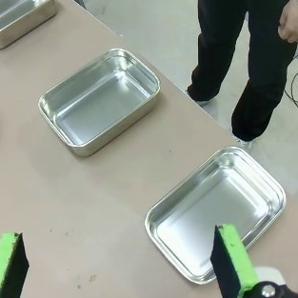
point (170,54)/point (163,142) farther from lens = point (170,54)
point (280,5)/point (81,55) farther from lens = point (280,5)
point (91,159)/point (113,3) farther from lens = point (113,3)
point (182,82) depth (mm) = 1744
